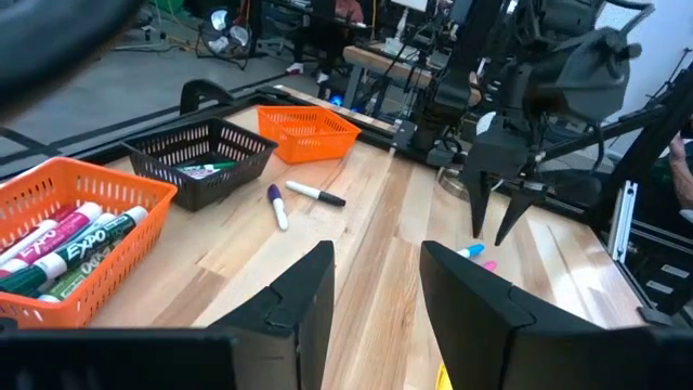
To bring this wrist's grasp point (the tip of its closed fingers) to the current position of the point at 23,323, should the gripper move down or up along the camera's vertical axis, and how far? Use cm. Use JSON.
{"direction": "down", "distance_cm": 5.9}

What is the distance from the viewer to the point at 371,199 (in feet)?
1.77

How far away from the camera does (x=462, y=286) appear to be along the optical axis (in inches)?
3.02

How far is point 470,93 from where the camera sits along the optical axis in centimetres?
63.7

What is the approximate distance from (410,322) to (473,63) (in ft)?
1.53

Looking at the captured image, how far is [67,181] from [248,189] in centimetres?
19.4

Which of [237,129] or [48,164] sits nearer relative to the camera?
[48,164]

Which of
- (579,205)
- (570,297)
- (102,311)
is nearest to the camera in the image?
(102,311)

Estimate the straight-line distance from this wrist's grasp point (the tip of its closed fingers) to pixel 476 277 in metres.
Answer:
0.04

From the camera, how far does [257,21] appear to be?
4.25 m

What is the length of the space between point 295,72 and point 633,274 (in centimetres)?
409.8

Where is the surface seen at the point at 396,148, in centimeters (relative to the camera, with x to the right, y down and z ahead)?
(9.8, -10.1, 72.1)

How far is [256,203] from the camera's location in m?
0.45

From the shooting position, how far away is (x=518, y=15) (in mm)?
374

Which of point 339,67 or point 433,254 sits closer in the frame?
point 433,254

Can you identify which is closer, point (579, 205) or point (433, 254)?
point (433, 254)

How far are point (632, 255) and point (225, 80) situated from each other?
3.70 m

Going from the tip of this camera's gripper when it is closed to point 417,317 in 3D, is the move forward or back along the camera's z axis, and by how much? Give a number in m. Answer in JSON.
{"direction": "forward", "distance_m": 0.244}

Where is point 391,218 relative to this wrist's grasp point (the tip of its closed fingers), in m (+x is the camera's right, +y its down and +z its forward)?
(0.051, 0.010, 0.399)

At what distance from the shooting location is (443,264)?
88 millimetres

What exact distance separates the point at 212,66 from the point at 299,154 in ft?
12.94

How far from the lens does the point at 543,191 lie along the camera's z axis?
14.73 inches

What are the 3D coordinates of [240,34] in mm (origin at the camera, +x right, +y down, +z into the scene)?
(-1292, -1965, 4175)

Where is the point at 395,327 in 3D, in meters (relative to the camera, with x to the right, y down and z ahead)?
(0.045, 0.124, 0.336)

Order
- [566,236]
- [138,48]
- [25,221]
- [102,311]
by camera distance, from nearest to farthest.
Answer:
[102,311] → [25,221] → [566,236] → [138,48]

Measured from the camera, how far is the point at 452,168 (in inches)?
27.26

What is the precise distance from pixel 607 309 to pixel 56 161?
25.61 inches
